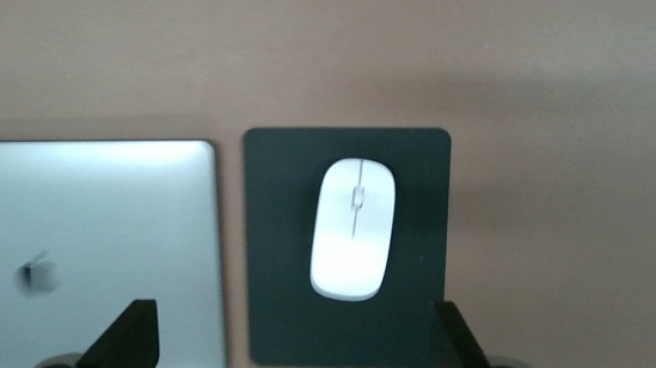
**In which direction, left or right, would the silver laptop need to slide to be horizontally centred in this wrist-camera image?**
right

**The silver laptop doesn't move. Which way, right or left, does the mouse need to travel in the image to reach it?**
left

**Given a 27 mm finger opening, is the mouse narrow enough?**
no

